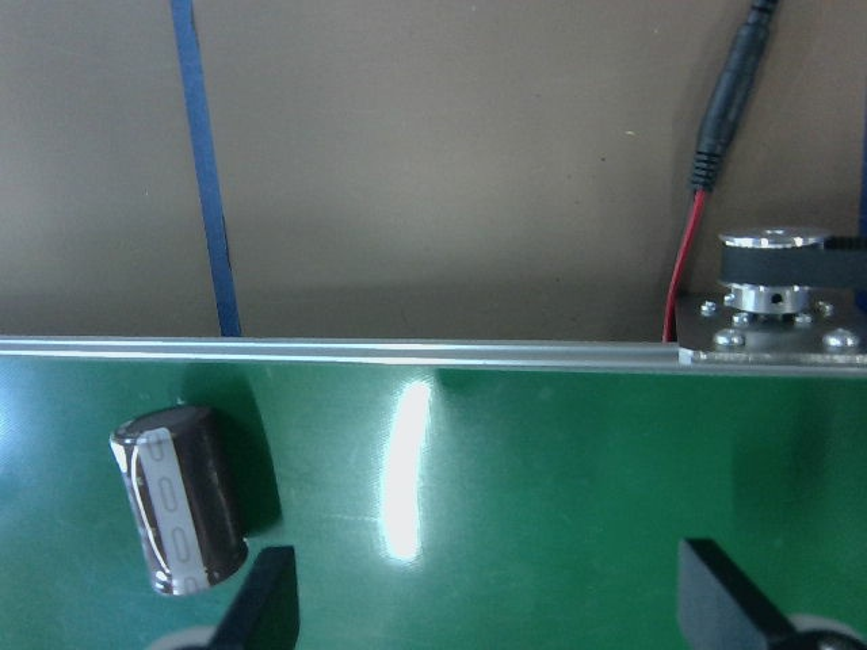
Q: Tell me whether the capacitor at 167,450 is left or right of the end effector.
A: Easy: left.
Q: How far away along the pointing direction is the capacitor at 167,450 from the gripper fingertips?
A: About 1.1 in, forward only.
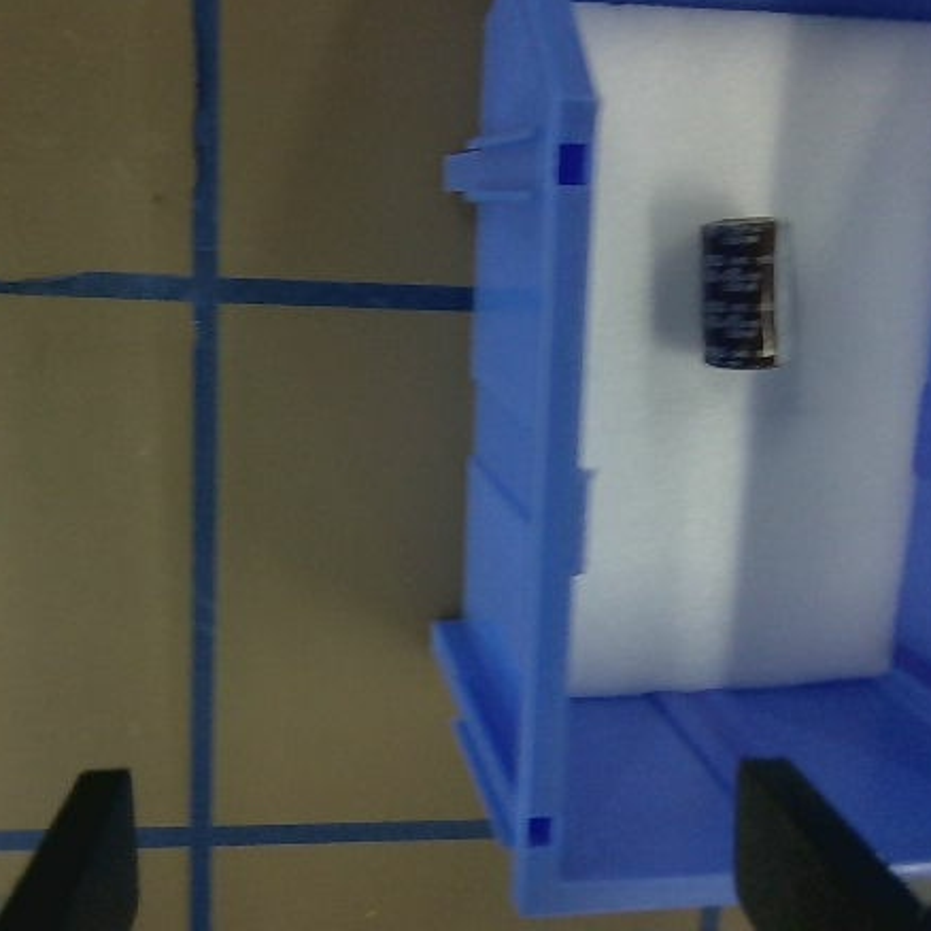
Q: Tell me whether the capacitor is left or right of the end effector.
A: Easy: right.
Q: How far away along the pointing direction is the capacitor from the gripper fingertips?
A: About 8.3 in, forward only.
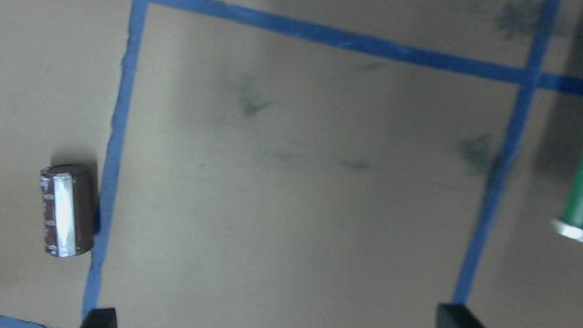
Q: Tell me whether the capacitor at 66,185 is left or right of the end effector.
A: Easy: left.
Q: How far away along the pointing direction is the capacitor at 66,185 from the gripper fingertips?
A: About 6.4 in, forward only.
